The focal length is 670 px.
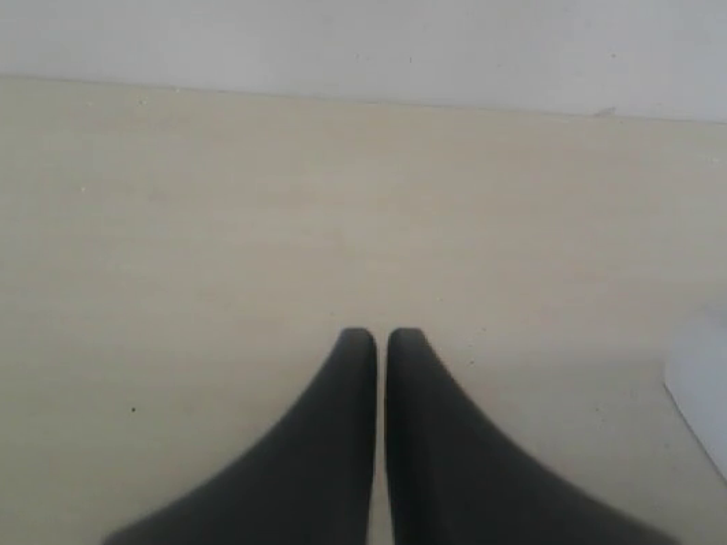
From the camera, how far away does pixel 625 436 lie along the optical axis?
0.35 meters

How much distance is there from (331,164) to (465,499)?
48.6 centimetres

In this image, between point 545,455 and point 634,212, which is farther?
point 634,212

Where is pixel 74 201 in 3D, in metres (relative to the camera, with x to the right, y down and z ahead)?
(-0.194, -0.048, 0.460)

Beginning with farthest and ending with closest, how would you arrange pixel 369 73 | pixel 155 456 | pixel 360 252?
pixel 369 73 → pixel 360 252 → pixel 155 456

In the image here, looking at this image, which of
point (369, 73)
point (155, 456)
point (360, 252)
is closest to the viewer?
point (155, 456)

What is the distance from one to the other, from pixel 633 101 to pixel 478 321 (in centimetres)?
38.1

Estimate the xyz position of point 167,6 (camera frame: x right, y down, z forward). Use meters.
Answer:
(-0.166, -0.226, 0.567)

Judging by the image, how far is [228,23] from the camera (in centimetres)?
57.9

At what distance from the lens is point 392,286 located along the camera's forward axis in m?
0.42

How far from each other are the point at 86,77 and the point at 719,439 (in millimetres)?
561

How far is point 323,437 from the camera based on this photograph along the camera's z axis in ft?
0.26

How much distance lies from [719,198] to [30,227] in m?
0.53

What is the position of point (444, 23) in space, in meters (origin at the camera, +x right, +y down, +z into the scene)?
(0.073, -0.225, 0.594)

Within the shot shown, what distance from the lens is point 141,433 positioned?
1.057 feet

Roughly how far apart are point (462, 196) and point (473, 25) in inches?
7.19

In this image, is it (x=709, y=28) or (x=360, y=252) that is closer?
(x=360, y=252)

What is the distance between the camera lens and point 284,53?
0.60 metres

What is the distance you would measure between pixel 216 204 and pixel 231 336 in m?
0.13

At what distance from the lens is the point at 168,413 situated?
13.09 inches

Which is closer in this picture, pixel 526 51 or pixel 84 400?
pixel 84 400

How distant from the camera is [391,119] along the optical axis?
24.29 inches

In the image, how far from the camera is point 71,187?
0.47m
